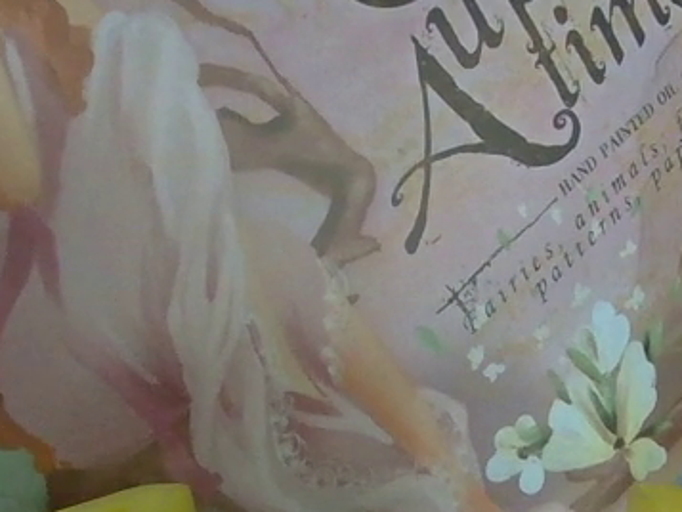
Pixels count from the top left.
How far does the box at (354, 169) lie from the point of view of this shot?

Looks like 103 mm.

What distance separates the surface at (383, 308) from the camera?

106 mm.

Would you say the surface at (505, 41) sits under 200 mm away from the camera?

Yes.

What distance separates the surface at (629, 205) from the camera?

About 124 mm.

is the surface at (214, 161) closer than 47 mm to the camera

No.

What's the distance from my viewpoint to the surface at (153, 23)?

91 mm.

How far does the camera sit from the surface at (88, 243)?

That's 90 mm.

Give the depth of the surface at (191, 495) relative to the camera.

Looks like 96 mm.

